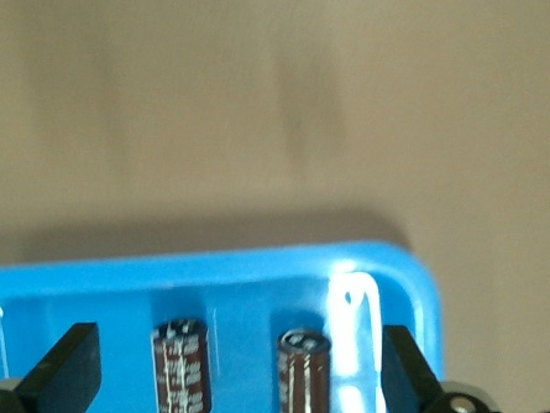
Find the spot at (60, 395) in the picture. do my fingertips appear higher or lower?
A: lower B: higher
B

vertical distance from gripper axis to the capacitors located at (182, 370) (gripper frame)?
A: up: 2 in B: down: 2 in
B

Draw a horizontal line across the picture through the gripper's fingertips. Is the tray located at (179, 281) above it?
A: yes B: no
A

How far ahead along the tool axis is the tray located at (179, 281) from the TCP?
3 in.

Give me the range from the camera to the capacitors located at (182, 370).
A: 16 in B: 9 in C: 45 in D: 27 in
B

